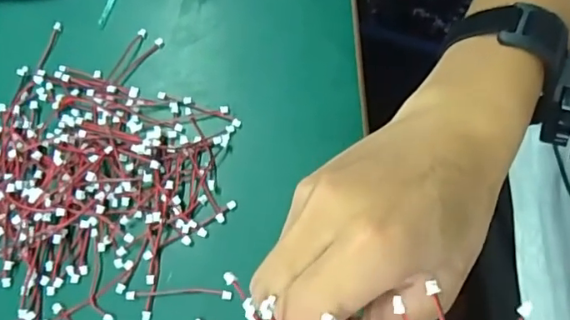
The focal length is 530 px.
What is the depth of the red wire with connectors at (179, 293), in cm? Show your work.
Edge pixels: (127, 292), (232, 294)
Physical size: about 5.8 cm
Apparent size = sqrt((232 - 127)^2 + (294 - 292)^2) = 105 px
Depth = focal length * physical size / apparent size = 530 * 5.8 / 105 = 29.3 cm
